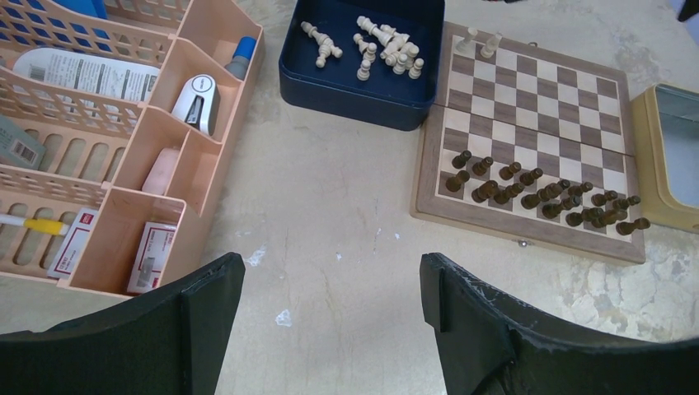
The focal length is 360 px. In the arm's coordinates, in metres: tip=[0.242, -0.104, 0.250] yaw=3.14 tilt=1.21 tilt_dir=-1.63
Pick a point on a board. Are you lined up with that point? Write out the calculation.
Board: pixel (532, 106)
Where the gripper would land if lowered vertically: (312, 307)
Error right in the picture ≈ 0.278 m
Error up in the picture ≈ 0.255 m
Picture right, in the arm's axes = (cos(yaw), sin(yaw)) = (cos(3.14), sin(3.14)) = (-1.000, 0.002)
Picture up, in the arm's axes = (-sin(yaw), cos(yaw)) = (-0.002, -1.000)
Move = error right × picture right + error up × picture up = 0.278 × (-1.000, 0.002) + 0.255 × (-0.002, -1.000) = (-0.279, -0.254) m
Goal = tip + move = (0.242, -0.104) + (-0.279, -0.254) = (-0.037, -0.358) m
Length of the move = √((-0.279)² + (-0.254)²) = 0.377 m
Lined up (within 0.02 m)? 0.377 ≥ 0.02, so no
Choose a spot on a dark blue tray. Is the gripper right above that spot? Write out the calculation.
Dark blue tray: pixel (389, 100)
Where the gripper would land if lowered vertically: (312, 307)
Error right in the picture ≈ 0.074 m
Error up in the picture ≈ 0.220 m
Picture right, in the arm's axes = (cos(yaw), sin(yaw)) = (cos(3.14), sin(3.14)) = (-1.000, 0.002)
Picture up, in the arm's axes = (-sin(yaw), cos(yaw)) = (-0.002, -1.000)
Move = error right × picture right + error up × picture up = 0.074 × (-1.000, 0.002) + 0.220 × (-0.002, -1.000) = (-0.074, -0.220) m
Goal = tip + move = (0.242, -0.104) + (-0.074, -0.220) = (0.168, -0.324) m
Length of the move = √((-0.074)² + (-0.220)²) = 0.232 m
Lined up (within 0.02 m)? 0.232 ≥ 0.02, so no
